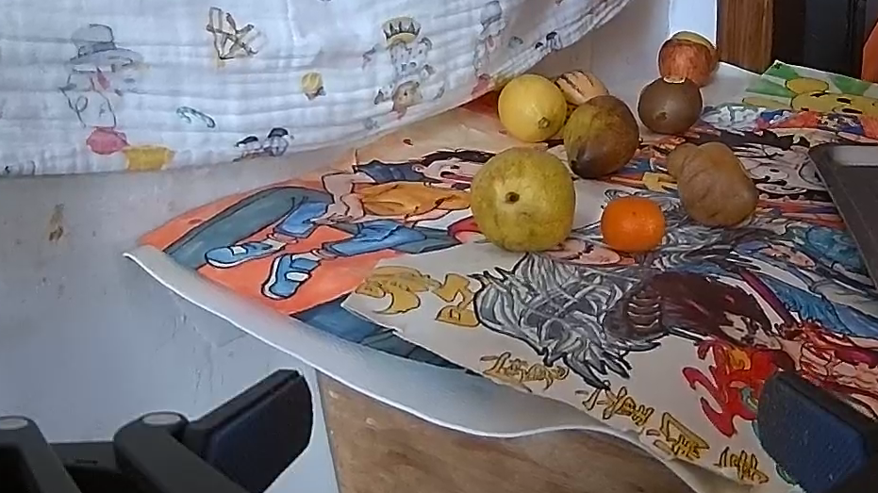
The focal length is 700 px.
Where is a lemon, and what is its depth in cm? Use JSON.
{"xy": [531, 108], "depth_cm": 54.6}
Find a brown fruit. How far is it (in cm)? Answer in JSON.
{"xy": [715, 185], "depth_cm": 37.5}
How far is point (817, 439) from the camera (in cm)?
11.0
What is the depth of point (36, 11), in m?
0.261
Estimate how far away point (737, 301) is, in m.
0.286
